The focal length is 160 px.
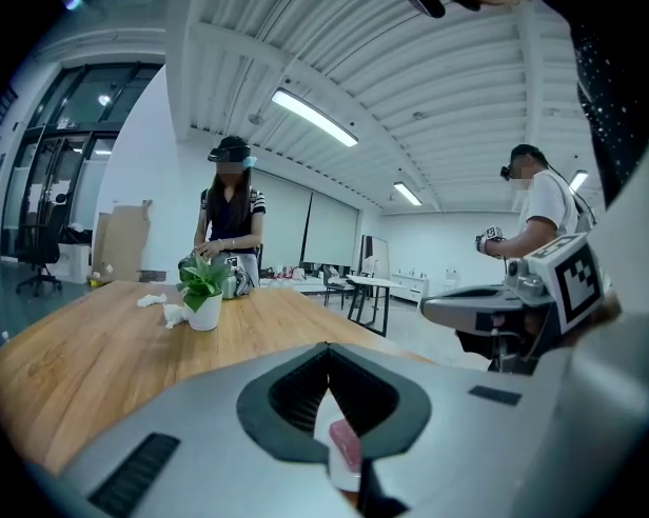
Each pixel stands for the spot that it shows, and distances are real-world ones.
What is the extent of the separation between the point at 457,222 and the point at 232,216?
15.698 ft

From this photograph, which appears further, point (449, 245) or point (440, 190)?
point (449, 245)

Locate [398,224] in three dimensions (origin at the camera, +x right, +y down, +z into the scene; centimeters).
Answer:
(232.4, -108.6, 465.3)

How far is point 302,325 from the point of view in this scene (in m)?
0.49

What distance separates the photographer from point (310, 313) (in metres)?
0.62

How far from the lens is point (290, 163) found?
3.09 m

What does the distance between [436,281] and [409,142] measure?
329.1 centimetres

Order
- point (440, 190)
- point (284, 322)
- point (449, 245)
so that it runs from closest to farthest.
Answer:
point (284, 322) < point (440, 190) < point (449, 245)

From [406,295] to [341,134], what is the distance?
159.29 inches

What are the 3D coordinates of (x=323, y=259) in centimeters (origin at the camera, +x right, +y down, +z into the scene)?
(-1.4, 1.4, 414.2)

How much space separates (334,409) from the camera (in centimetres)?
18.4

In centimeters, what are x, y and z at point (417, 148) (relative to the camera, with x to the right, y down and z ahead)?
(149.4, -179.2, 205.3)

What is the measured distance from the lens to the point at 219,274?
0.37 m

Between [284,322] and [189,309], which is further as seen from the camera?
[284,322]

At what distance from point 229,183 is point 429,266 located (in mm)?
4544

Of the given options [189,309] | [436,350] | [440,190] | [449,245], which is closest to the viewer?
[189,309]

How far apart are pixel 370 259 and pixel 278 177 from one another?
3.05 metres

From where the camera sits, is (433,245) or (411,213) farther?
(411,213)

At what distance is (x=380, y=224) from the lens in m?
5.21

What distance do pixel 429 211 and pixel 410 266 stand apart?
168.3cm

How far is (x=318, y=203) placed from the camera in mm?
3854

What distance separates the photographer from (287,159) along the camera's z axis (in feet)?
9.93

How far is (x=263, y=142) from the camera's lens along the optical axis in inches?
97.86
